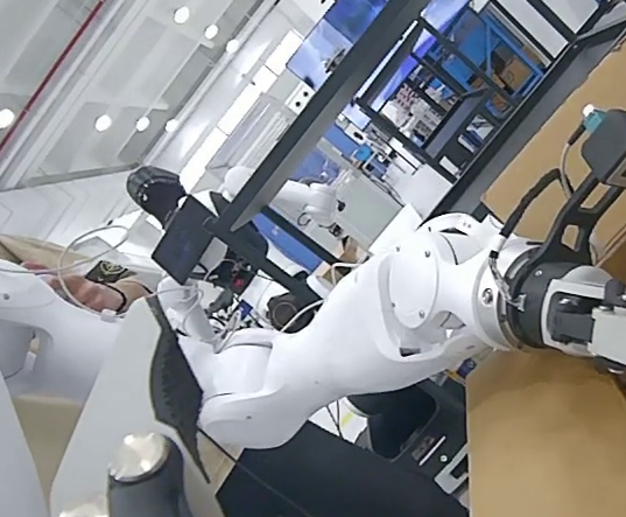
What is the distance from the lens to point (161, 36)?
19.286 feet

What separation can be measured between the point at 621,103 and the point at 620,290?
0.244 metres

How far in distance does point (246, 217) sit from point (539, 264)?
0.760 metres

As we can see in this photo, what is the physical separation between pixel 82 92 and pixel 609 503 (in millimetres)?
6261

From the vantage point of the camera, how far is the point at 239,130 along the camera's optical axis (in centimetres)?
565.5

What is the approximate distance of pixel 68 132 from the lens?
612.2 cm

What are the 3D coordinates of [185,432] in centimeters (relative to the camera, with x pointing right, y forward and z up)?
(-1.9, 9.5, -2.8)

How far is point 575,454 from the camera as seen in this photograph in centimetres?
29.8

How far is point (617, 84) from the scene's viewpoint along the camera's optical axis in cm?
43.7

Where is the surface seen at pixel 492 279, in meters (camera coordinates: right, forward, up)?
(0.112, 0.353, -0.020)

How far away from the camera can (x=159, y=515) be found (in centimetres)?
7.8

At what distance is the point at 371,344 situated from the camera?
470mm

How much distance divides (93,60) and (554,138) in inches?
234.45

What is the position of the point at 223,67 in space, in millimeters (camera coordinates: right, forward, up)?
(-885, 5762, 1773)

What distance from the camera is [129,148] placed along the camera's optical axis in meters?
6.289

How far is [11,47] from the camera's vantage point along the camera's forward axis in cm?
549.3
